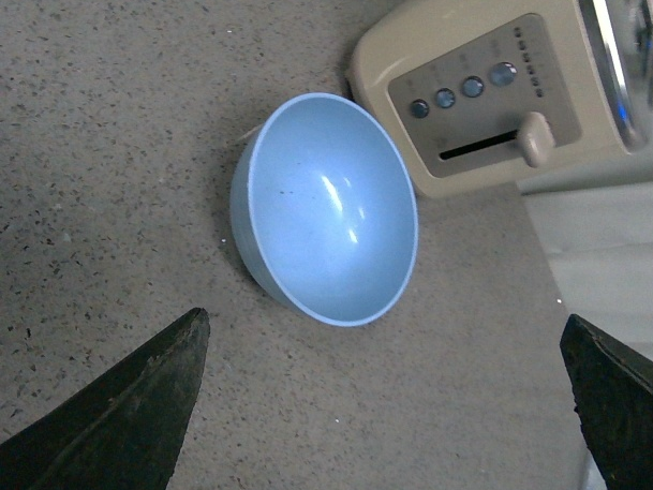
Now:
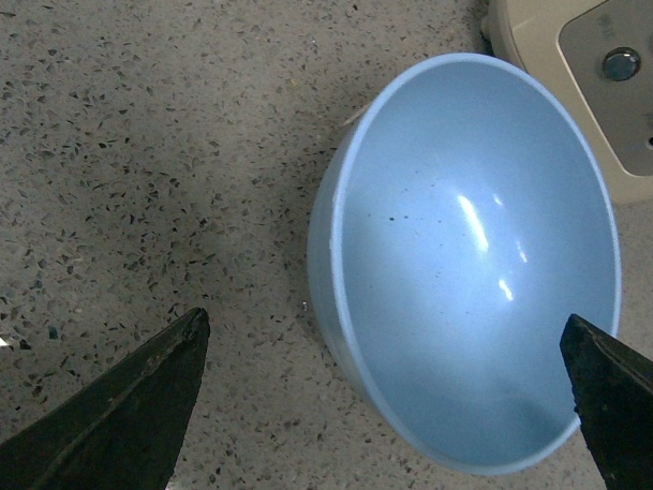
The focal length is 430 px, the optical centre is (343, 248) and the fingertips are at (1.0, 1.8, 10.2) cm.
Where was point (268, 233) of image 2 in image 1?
[201, 192]
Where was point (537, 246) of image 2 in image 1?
[371, 212]
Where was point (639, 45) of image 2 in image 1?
[427, 99]
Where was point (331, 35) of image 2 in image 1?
[245, 71]
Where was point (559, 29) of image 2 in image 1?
[387, 83]
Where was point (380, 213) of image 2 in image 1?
[274, 188]
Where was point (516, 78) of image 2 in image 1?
[354, 112]
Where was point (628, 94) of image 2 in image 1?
[425, 126]
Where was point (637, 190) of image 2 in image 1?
[438, 187]
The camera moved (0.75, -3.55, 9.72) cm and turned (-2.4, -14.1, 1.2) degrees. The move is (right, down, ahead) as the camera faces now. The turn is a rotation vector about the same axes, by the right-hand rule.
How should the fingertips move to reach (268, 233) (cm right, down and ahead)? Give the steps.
Match in image 1: (201, 192)
Lens distortion: small
With the camera's turn undone = (201, 192) rotated by (2.4, 14.1, -1.2) degrees = (310, 178)
Shift in y = 178 - 233 = -55 px
Pixels from centre = 178 - 248 = -70 px
Depth = (focal length * move down - pixels from centre * move ahead) / shift = (430 * (-3.55) - (-70) * 9.72) / (-55) = (-1526.5 - (-680.4)) / (-55) = -846.1 / (-55) = 15.4 cm
Right of the camera = (x - centre x) * depth / focal length = (268 - 343) * 15.4 / 430 = -2.7 cm
Down from the camera = (y - centre y) * depth / focal length = (233 - 248) * 15.4 / 430 = -0.5 cm
Offset = (right, down, depth) - fingertips = (-2.7, -0.5, 15.4) - (1.0, 1.8, 10.2) = (-3.7, -2.3, 5.2) cm
Between the fingers? no
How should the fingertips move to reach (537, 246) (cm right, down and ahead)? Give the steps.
Match in image 1: (371, 212)
Lens distortion: small
With the camera's turn undone = (371, 212) rotated by (2.4, 14.1, -1.2) degrees = (481, 190)
Shift in x = 481 - 537 = -56 px
Pixels from centre = 481 - 343 = 138 px
Depth = (focal length * move right - pixels from centre * move ahead) / shift = (430 * 0.75 - 138 * 9.72) / (-56) = (322.5 - 1341.36) / (-56) = -1018.86 / (-56) = 18.2 cm
Right of the camera = (x - centre x) * depth / focal length = (537 - 343) * 18.2 / 430 = 8.2 cm
Down from the camera = (y - centre y) * depth / focal length = (246 - 248) * 18.2 / 430 = -0.1 cm
Offset = (right, down, depth) - fingertips = (8.2, -0.1, 18.2) - (1.0, 1.8, 10.2) = (7.2, -1.9, 8.0) cm
Between the fingers? no
